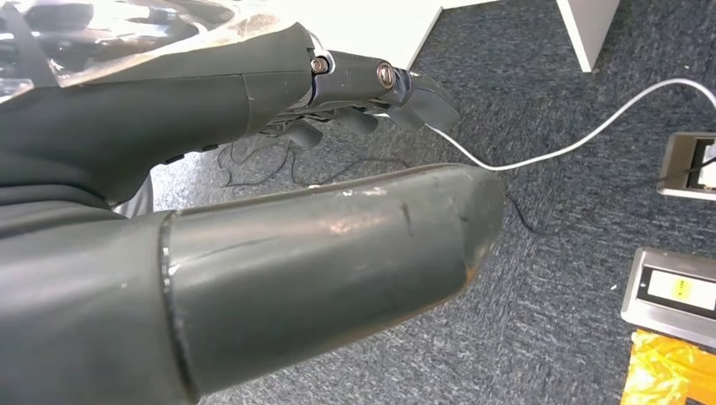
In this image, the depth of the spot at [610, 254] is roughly 53.5 centimeters.
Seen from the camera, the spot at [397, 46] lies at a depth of 105.3 centimeters.
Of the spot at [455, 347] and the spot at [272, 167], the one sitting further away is the spot at [272, 167].
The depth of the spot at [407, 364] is 60.8 centimeters.
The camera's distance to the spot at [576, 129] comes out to 66.1 centimeters.
